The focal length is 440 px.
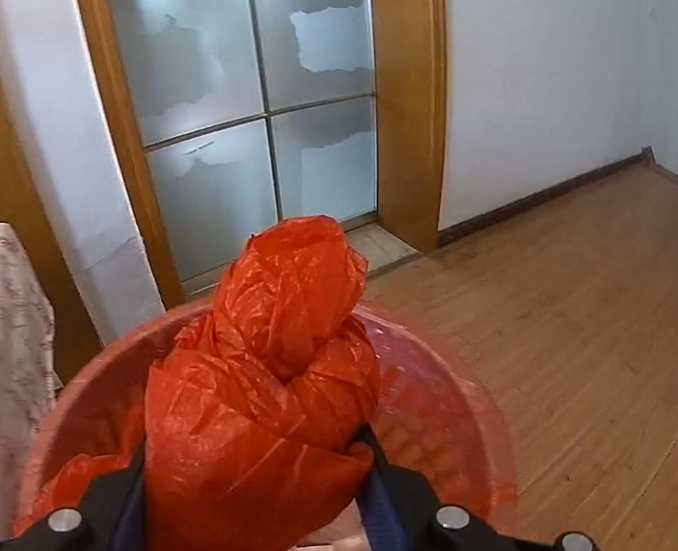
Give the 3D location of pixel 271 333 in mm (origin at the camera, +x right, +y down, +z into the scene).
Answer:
(-15, 13, 98)

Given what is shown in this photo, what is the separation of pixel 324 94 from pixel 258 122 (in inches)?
10.59

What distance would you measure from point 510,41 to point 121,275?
158.4 cm

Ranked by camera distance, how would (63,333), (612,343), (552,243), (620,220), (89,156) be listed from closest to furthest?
1. (89,156)
2. (63,333)
3. (612,343)
4. (552,243)
5. (620,220)

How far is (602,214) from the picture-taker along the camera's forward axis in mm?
2075

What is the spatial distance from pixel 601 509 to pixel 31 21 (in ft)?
5.503

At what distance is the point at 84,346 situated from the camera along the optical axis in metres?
1.032

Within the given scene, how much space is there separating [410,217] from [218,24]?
992 mm

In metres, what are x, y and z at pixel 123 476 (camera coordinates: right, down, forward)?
(-0.046, 0.044, 0.081)

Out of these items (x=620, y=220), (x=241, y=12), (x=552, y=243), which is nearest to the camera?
(x=241, y=12)

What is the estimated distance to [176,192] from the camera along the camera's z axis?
1.332m

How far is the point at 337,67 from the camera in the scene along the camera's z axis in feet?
4.737

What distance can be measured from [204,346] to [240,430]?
2.8cm

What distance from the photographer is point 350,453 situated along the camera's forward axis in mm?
101

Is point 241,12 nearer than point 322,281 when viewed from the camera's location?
No

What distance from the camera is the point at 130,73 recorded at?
105.6cm

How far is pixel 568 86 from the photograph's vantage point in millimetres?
1794

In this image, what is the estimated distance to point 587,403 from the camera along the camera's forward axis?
1110 mm

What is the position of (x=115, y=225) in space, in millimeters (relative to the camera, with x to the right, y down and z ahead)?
(-530, -133, 961)

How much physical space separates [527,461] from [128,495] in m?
1.121

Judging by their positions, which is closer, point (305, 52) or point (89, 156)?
point (89, 156)

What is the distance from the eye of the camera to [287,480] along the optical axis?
0.274 feet

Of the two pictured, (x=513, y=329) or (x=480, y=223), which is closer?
(x=513, y=329)
